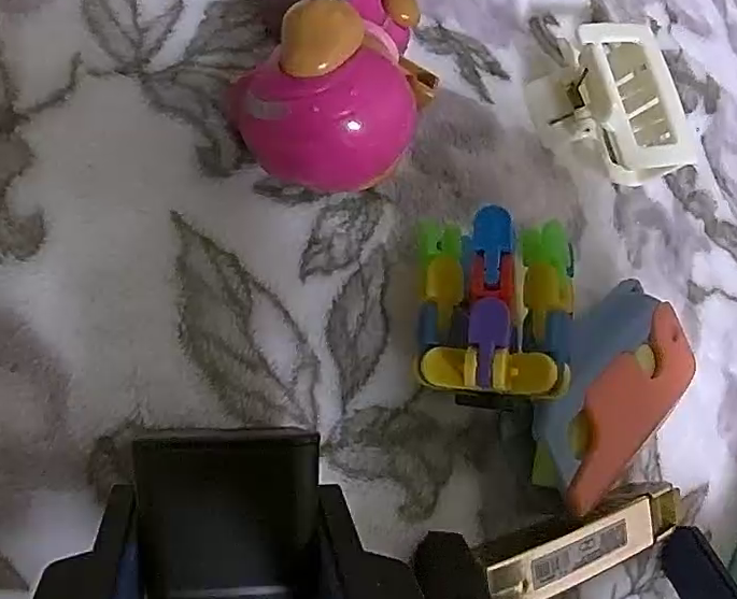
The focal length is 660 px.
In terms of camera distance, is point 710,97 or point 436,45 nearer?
point 436,45

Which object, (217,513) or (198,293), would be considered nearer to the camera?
(217,513)

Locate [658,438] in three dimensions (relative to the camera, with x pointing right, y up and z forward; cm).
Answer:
(10.2, -4.5, 21.0)

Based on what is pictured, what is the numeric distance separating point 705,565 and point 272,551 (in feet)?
0.542

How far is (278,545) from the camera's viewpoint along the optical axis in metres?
0.100

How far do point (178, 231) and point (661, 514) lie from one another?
0.157 metres

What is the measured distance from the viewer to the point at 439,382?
0.485ft

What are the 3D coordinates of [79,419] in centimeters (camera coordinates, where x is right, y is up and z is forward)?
(-5.9, -2.5, 12.5)

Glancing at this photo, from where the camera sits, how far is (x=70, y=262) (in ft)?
0.424

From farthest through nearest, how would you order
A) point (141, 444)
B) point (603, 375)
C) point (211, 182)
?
1. point (603, 375)
2. point (211, 182)
3. point (141, 444)

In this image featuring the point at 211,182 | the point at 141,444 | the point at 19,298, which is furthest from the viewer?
the point at 211,182

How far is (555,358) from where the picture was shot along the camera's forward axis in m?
0.143

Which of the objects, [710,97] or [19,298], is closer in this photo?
[19,298]

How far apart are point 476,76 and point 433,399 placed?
0.100 metres

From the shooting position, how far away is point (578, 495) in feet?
0.526

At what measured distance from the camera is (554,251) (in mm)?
149

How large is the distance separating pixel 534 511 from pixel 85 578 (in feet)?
0.435

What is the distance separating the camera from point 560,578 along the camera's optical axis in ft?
0.508

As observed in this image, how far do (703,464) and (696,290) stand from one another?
2.51 inches

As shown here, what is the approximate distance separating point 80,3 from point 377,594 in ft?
0.475

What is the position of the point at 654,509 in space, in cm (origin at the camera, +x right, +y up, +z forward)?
(8.7, -5.9, 17.6)

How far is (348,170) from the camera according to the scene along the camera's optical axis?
0.140 metres

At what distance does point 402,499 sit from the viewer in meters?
0.158
